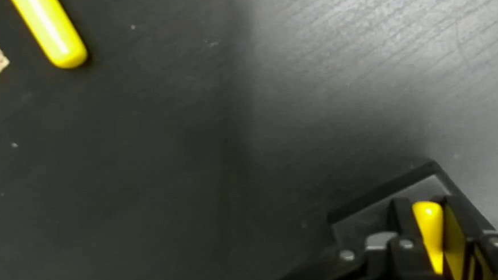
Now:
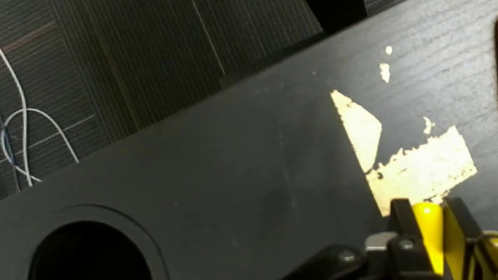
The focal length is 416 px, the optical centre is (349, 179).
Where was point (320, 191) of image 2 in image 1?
out of view
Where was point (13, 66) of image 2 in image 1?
out of view
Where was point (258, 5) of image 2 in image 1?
out of view
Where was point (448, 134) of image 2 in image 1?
out of view
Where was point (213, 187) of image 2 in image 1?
out of view
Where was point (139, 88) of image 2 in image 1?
out of view
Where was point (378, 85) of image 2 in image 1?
out of view
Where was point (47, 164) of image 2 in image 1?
out of view
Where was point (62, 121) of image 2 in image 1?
out of view
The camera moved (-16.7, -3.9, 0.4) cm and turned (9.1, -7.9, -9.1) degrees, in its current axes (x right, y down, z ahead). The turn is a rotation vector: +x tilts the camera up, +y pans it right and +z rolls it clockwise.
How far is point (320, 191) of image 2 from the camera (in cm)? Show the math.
In image 1: out of view, so can't triangulate
Depth by eye ≈ 20.6 cm
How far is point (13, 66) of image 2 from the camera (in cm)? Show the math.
In image 1: out of view, so can't triangulate
Depth by eye ≈ 102.6 cm
